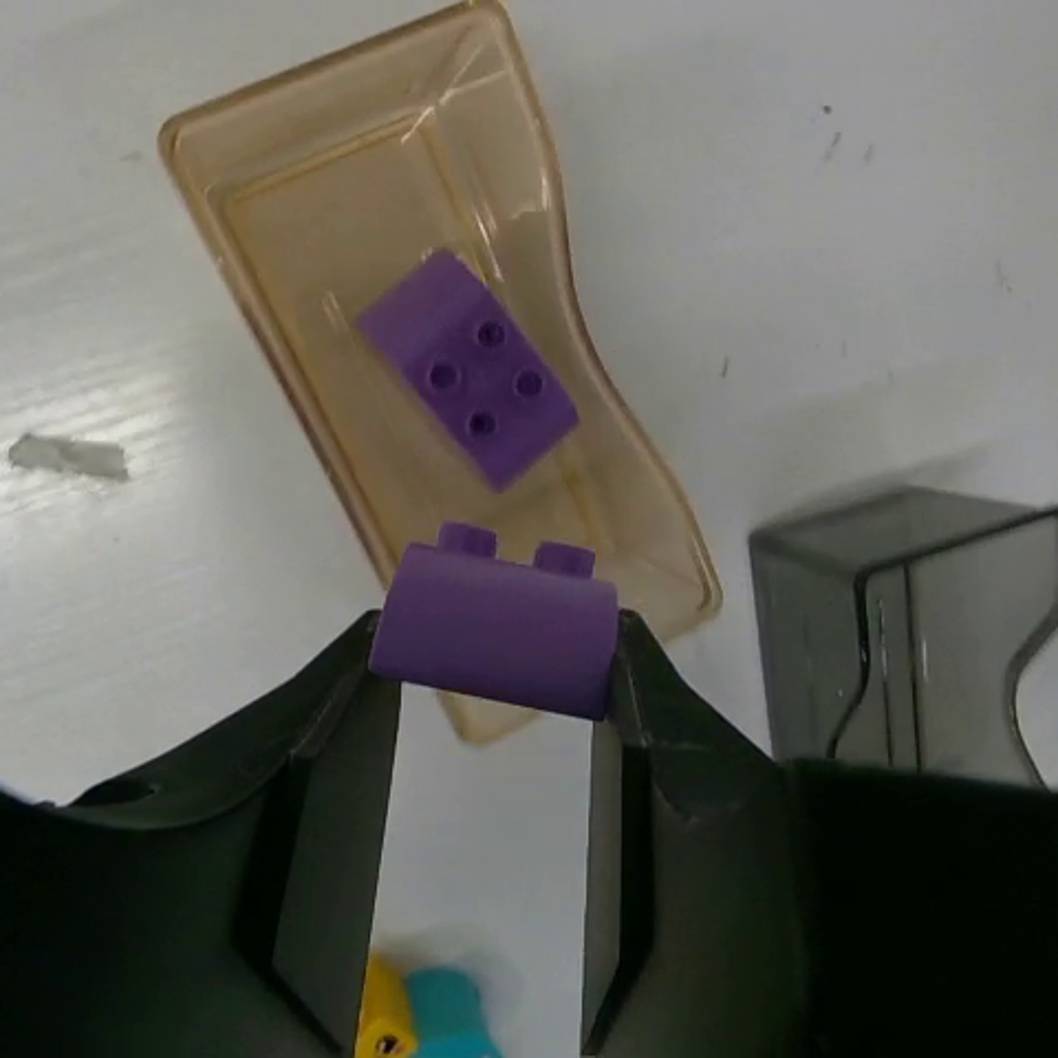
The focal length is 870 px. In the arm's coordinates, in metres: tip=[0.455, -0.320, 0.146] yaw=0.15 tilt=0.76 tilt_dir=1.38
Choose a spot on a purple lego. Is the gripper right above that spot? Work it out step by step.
Purple lego: pixel (441, 325)
Where the gripper would land: (471, 633)
Gap right in the picture ~ 0.017 m (measured in the arm's xy plane; from this camera angle, the point appears left of the landing spot)
Gap up in the picture ~ 0.058 m
Picture right, in the arm's axes = (cos(yaw), sin(yaw)) = (cos(0.15), sin(0.15)) = (0.989, 0.149)
Picture up, in the arm's axes = (-sin(yaw), cos(yaw)) = (-0.149, 0.989)
Move = gap right * picture right + gap up * picture up = 0.017 * (0.989, 0.149) + 0.058 * (-0.149, 0.989) = (0.008, 0.060) m
Target = tip + move = (0.455, -0.320) + (0.008, 0.060) = (0.463, -0.260) m
Length of the move = sqrt(0.008**2 + 0.060**2) = 0.061 m
Lined up (within 0.02 m)? 0.061 >= 0.02, so no
